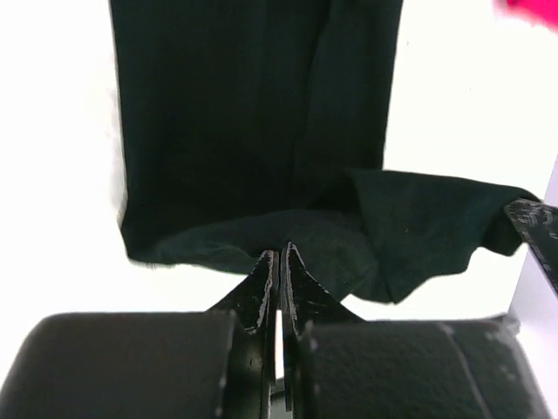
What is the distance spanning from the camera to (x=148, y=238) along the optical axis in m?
0.267

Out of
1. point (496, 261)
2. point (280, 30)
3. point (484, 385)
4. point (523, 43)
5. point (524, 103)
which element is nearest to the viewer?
point (484, 385)

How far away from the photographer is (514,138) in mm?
505

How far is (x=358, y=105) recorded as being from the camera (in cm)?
34.1

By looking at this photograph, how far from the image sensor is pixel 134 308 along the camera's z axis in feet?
0.947

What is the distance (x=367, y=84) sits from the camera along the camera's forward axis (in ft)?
1.113

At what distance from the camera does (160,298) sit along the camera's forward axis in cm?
29.8

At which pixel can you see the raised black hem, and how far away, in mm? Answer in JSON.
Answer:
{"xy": [253, 113], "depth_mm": 291}

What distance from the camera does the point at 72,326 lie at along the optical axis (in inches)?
1.31

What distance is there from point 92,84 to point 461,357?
270 millimetres

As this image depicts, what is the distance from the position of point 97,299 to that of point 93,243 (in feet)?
0.157

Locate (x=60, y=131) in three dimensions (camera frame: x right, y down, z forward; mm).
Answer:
(-153, -54, 231)

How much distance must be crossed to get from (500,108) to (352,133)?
0.876 feet

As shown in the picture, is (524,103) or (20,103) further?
(524,103)

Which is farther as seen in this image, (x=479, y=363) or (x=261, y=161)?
(x=261, y=161)

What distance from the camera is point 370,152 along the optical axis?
0.366m

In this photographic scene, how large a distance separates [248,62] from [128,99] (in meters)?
0.099

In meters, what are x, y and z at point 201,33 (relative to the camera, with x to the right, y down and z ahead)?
(-0.062, -0.133, 0.255)
